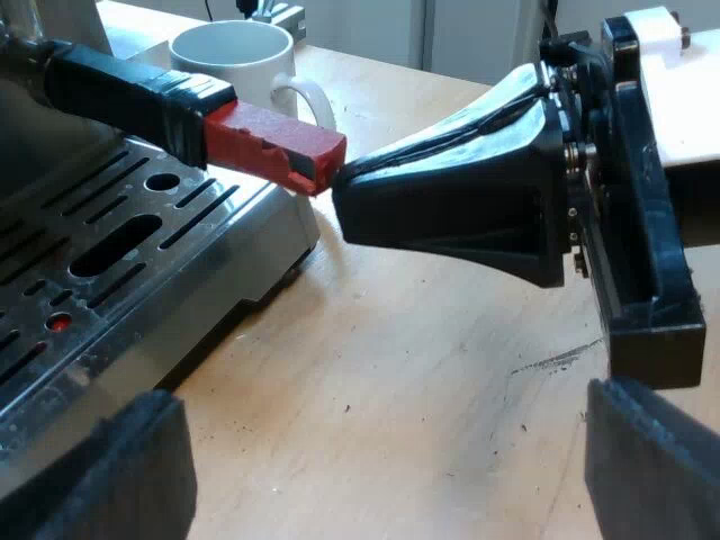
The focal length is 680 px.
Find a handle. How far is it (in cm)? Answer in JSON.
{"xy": [308, 89], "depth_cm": 43.0}
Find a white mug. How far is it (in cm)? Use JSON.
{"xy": [245, 53], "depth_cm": 48.5}
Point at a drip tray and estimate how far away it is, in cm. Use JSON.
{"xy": [128, 255], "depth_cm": 33.6}
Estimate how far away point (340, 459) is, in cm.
31.4
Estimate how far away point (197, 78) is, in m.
0.250
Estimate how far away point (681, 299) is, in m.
0.142
